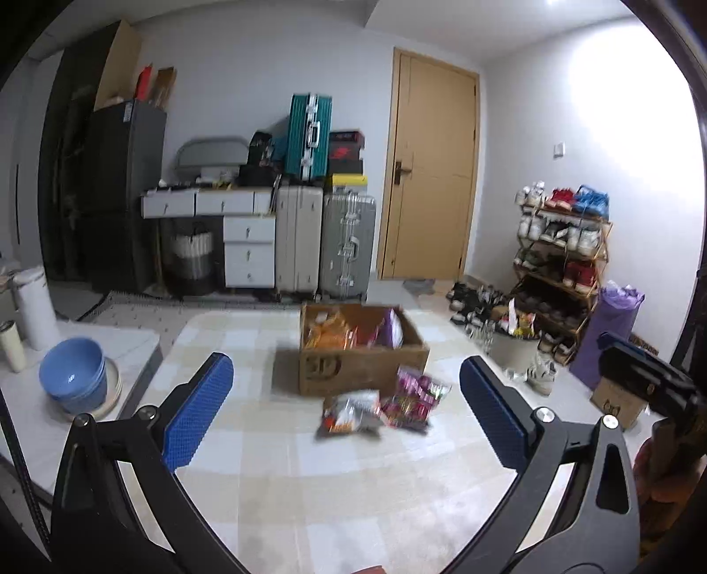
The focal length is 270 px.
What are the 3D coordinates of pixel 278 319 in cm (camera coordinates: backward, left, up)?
(-74.9, 19.8, -12.6)

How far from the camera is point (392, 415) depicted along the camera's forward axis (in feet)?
1.394

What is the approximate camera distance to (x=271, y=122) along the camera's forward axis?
7.159ft

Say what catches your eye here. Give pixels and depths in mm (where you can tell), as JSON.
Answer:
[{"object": "brown cardboard box", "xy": [363, 367], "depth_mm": 480}, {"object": "checked tablecloth", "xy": [309, 486], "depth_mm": 277}, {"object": "bin", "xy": [517, 349], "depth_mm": 1199}, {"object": "purple snack bag", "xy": [413, 398], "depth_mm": 427}, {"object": "silver-and-red snack bag", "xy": [351, 413], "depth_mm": 411}, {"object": "shoe rack", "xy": [558, 251]}]

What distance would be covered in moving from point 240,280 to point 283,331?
66.61 inches

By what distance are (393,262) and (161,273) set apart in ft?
8.168

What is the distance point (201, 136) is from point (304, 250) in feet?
4.964

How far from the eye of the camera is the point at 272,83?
2048mm

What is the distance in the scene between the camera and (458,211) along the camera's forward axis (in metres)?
3.153

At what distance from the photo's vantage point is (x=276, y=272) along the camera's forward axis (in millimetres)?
2227

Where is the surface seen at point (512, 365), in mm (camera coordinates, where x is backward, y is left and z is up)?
(-1240, -911, -497)

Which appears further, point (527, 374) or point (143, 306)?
point (143, 306)

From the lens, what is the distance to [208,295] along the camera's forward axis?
6.940ft

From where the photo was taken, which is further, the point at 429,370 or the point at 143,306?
the point at 143,306

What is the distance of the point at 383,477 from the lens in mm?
300

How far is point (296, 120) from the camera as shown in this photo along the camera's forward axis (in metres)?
1.914

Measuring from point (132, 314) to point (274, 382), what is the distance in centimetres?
185.0
